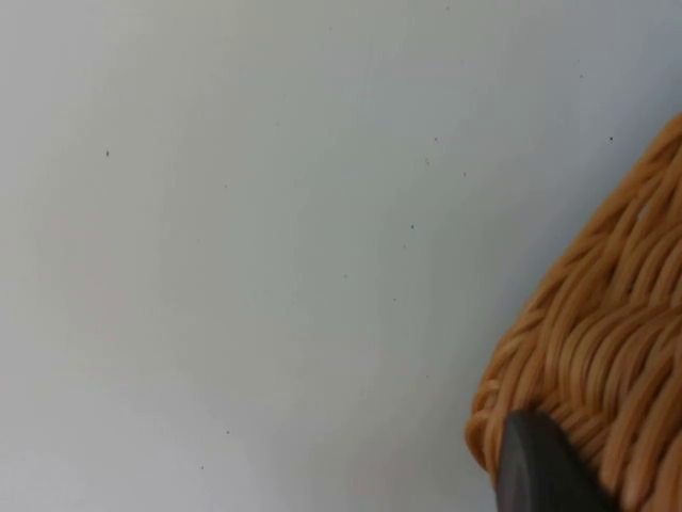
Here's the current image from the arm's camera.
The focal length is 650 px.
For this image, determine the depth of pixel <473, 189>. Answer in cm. Approx. 26.0 centimetres.
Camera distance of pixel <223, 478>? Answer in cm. Approx. 21.2 centimetres.
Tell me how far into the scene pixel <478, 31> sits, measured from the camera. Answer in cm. Approx. 25.3 centimetres.
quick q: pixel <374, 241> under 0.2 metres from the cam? Nope.
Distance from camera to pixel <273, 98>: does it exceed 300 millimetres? Nope.
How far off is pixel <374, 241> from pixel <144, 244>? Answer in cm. Approx. 8.2 centimetres.
